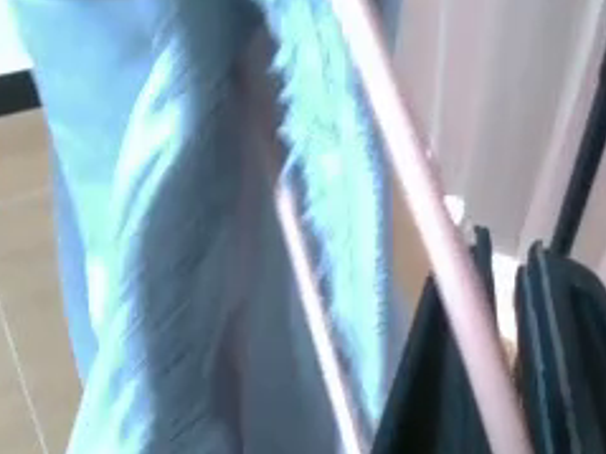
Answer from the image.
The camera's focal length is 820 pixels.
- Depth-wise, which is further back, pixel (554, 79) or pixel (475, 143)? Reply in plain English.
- Of pixel (554, 79) and pixel (475, 143), the camera is farther from pixel (475, 143).
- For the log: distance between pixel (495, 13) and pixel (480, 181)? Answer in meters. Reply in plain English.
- The distance separating pixel (495, 13) and pixel (480, 181) is roughly 0.30 metres.
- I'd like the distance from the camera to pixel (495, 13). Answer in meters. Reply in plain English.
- Pixel (495, 13) lies at roughly 1.11 metres from the camera.
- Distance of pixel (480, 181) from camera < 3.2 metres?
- Yes.
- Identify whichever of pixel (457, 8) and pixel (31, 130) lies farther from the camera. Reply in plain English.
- Depth comparison of pixel (457, 8) and pixel (31, 130): the farther is pixel (31, 130).
